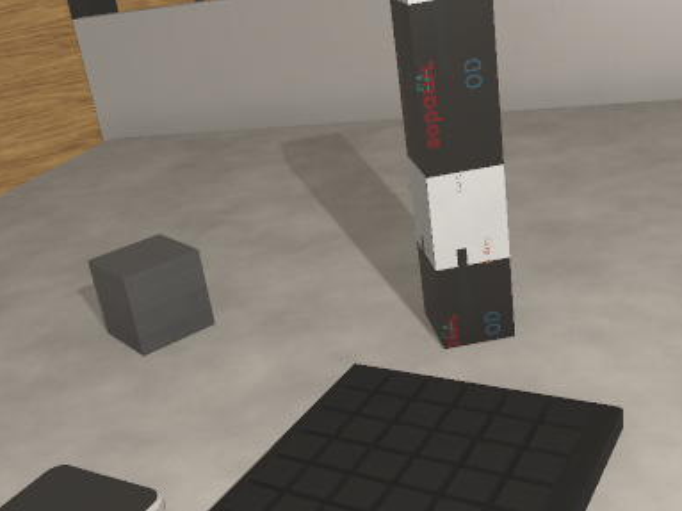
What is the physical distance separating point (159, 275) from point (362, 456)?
0.196m

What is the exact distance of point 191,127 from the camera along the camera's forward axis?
1.035 meters

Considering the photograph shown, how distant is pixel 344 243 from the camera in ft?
2.017

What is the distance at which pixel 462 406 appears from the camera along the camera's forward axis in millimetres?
366

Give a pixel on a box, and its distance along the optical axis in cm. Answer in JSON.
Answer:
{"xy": [454, 143], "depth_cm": 40.8}

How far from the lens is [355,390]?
38.9 centimetres

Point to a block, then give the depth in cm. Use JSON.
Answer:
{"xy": [152, 292], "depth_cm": 48.5}

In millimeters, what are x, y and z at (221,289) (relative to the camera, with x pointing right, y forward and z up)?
(-81, 567, -23)

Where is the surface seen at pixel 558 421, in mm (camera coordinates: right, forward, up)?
(88, 346, -68)

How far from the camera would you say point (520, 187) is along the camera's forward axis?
0.672 meters

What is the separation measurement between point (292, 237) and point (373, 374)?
256 millimetres

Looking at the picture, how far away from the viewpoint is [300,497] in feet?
1.069

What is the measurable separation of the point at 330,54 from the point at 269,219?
0.324 meters

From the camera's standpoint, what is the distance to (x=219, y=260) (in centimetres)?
61.7

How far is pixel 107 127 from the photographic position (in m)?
1.073

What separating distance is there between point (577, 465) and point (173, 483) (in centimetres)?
17.2
